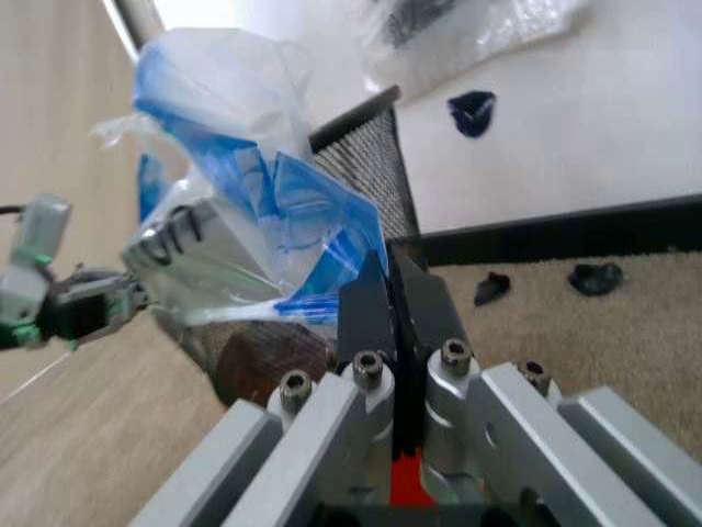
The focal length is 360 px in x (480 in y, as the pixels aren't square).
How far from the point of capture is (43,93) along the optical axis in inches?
67.94

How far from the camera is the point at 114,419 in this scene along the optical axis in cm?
87.0

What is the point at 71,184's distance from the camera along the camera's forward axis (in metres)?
1.815

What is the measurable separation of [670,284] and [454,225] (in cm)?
27.7

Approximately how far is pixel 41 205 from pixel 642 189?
1.967 feet

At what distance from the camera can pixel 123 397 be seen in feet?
3.130

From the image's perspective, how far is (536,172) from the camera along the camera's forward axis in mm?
465

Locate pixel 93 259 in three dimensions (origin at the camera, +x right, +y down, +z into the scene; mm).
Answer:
(-1349, -24, 1873)

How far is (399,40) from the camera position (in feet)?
1.637

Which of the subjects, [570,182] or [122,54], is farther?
[122,54]

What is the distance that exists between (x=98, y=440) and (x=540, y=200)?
99.0 centimetres

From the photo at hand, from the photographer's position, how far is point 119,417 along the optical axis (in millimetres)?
862

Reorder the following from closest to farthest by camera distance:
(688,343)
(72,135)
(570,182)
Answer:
(688,343), (570,182), (72,135)

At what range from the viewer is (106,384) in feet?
3.685

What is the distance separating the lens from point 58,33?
5.720ft

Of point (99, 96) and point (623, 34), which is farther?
point (99, 96)

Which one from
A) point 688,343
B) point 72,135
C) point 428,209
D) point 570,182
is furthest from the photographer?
point 72,135

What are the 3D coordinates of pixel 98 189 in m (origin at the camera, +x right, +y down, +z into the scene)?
(-1.329, -0.304, 1.878)

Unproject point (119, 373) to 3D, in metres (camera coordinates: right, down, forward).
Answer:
(-0.745, 0.264, 1.149)

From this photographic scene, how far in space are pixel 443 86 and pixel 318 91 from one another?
25.7cm

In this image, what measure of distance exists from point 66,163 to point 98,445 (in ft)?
4.885

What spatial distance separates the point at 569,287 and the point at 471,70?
243mm

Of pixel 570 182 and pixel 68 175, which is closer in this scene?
pixel 570 182
